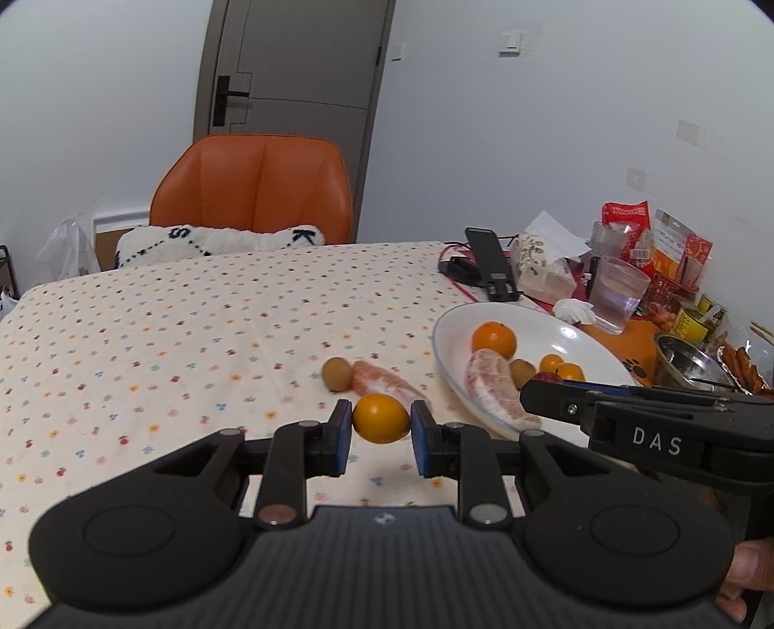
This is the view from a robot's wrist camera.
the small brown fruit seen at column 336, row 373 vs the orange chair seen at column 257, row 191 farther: orange chair
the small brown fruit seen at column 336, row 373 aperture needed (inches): 1
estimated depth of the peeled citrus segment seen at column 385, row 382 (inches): 10
